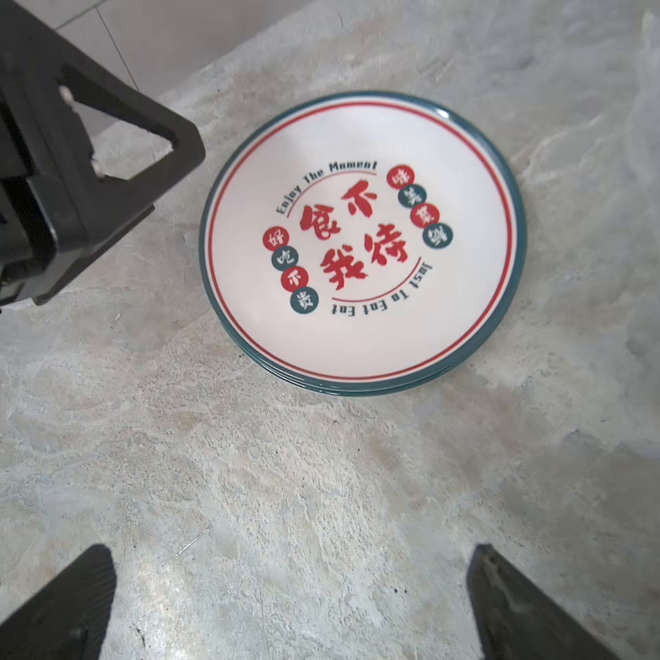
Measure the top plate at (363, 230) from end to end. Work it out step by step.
True size: about 19.8 cm
Edges: (202, 243), (525, 243)
Size in the image = 525 - 202 = 323 px
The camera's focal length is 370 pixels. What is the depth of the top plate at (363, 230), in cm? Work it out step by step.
Depth = focal length * true size / size in the image = 370 * 19.8 / 323 = 22.7 cm
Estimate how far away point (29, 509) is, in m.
0.244
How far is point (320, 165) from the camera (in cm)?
26.9
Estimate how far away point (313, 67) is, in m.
0.316
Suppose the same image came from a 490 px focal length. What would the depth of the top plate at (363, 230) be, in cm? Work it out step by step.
Depth = focal length * true size / size in the image = 490 * 19.8 / 323 = 30.0 cm
